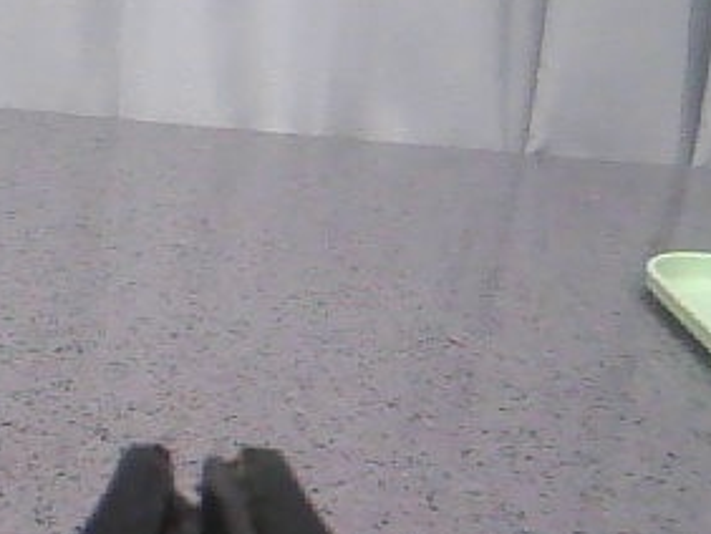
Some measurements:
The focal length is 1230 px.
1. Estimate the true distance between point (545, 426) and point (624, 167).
416 mm.
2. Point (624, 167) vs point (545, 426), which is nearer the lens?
Point (545, 426).
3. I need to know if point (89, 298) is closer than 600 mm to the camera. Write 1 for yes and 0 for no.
1
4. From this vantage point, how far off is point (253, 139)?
750 mm.
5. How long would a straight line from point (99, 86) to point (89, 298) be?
321 mm.
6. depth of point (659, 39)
784 mm.
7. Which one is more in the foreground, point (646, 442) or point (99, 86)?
Point (646, 442).
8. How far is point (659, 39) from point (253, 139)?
256 mm.
